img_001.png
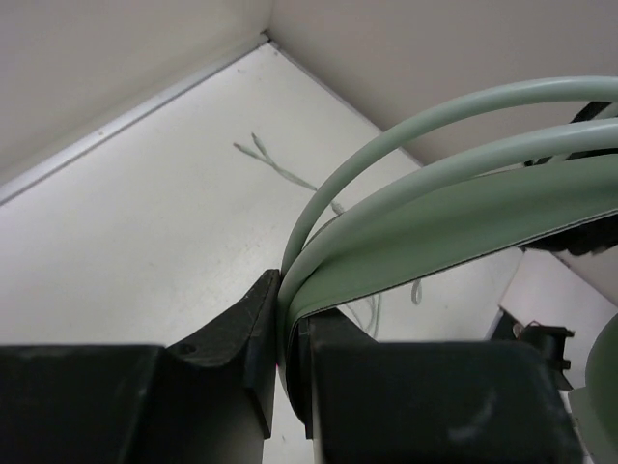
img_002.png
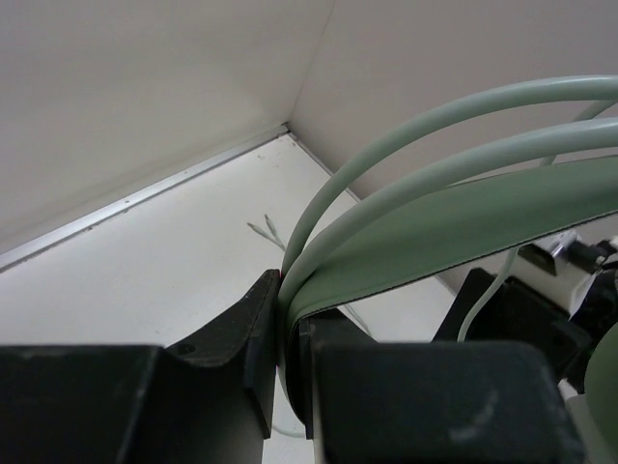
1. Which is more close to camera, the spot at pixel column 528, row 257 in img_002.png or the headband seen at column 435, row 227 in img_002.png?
The headband seen at column 435, row 227 in img_002.png.
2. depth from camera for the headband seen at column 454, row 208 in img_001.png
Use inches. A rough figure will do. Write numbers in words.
Four inches.
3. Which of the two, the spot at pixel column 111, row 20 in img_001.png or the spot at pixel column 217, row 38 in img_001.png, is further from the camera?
The spot at pixel column 217, row 38 in img_001.png.
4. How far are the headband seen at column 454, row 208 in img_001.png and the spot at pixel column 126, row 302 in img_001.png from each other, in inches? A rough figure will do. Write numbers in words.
Twenty-one inches.
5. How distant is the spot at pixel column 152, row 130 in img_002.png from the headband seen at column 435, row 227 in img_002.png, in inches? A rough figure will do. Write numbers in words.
Twenty-four inches.
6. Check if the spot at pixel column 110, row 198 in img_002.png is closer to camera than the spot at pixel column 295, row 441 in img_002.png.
No.
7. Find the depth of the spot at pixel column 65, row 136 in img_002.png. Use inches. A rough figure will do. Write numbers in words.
Twenty inches.
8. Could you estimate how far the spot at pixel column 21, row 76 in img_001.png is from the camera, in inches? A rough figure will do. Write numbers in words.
Nineteen inches.
